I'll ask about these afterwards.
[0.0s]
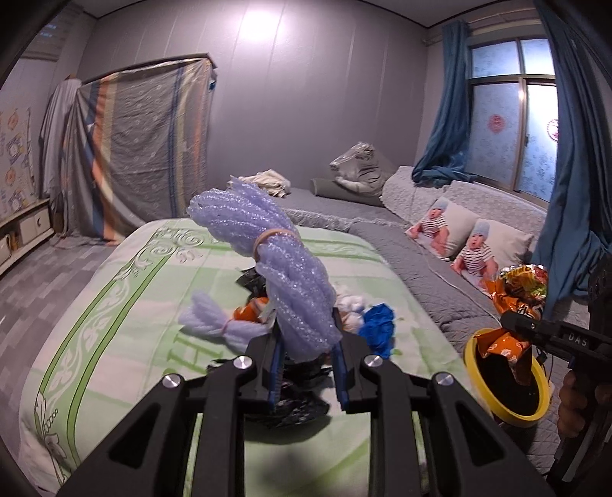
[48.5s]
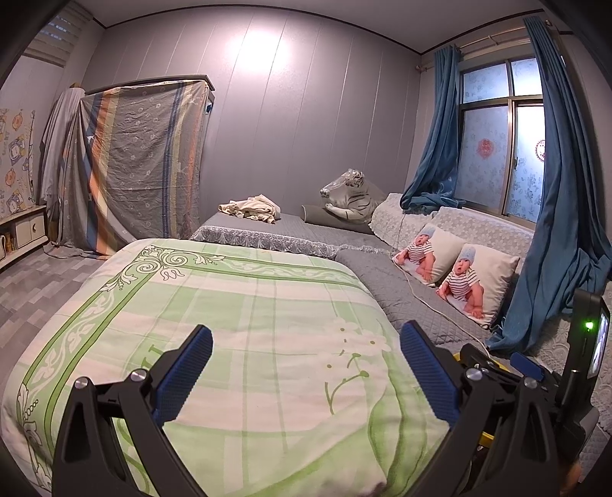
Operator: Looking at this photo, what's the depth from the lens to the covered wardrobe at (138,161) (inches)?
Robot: 60.0 in
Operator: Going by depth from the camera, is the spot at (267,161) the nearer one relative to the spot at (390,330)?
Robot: No
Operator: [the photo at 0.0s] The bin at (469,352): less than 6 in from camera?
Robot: No
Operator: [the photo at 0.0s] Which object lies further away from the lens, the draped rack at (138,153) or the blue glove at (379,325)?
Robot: The draped rack
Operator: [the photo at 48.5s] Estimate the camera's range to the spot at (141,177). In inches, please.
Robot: 62.2 in
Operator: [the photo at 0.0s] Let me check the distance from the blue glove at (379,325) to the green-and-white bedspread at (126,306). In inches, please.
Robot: 16.8 in
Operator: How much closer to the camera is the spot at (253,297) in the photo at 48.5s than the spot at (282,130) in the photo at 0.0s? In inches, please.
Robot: 62.7 in
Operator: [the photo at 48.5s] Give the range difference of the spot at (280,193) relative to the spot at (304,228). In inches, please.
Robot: 16.8 in
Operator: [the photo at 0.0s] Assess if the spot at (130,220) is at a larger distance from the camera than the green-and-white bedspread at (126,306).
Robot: Yes
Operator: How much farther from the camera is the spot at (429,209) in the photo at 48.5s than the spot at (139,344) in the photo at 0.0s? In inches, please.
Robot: 57.3 in
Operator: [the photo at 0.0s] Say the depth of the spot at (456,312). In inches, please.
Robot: 27.5 in
